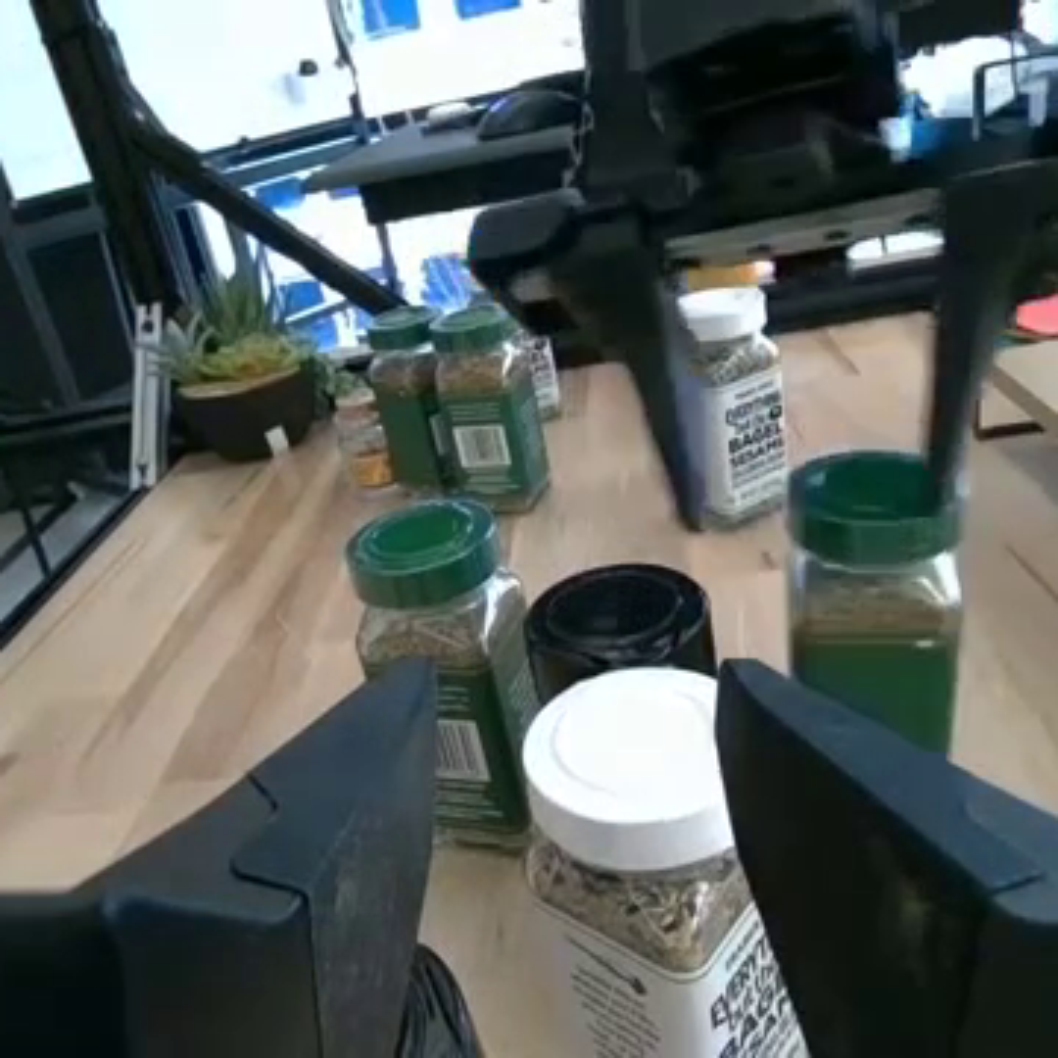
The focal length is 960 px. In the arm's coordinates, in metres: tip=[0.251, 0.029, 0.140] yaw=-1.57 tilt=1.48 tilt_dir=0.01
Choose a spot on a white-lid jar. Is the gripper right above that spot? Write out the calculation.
White-lid jar: pixel (639, 794)
Where the gripper would land: below the picture
Gap right in the picture ≈ 0.006 m
Gap up in the picture ≈ 0.040 m
Picture right, in the arm's axes = (cos(yaw), sin(yaw)) = (cos(-1.57), sin(-1.57)) = (0.001, -1.000)
Picture up, in the arm's axes = (-sin(yaw), cos(yaw)) = (1.000, 0.001)
Move = gap right · picture right + gap up · picture up = 0.006 · (0.001, -1.000) + 0.040 · (1.000, 0.001) = (0.040, -0.006) m
Target = tip + move = (0.251, 0.029) + (0.040, -0.006) = (0.291, 0.023) m
Length of the move = √(0.040² + (-0.006)²) = 0.040 m
Lined up (within 0.02 m)? 0.040 ≥ 0.02, so no
